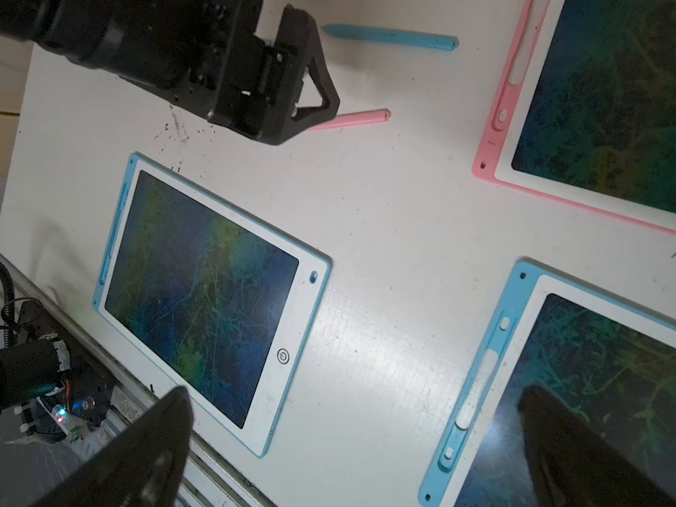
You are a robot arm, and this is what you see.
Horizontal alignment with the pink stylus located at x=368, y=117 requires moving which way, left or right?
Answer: Right.
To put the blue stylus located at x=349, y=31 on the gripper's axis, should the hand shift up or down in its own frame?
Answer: Up.
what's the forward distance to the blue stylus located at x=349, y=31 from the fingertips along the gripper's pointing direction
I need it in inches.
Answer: Approx. 10.2 inches.
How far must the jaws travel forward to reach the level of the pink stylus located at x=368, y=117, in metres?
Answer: Approx. 0.218 metres.
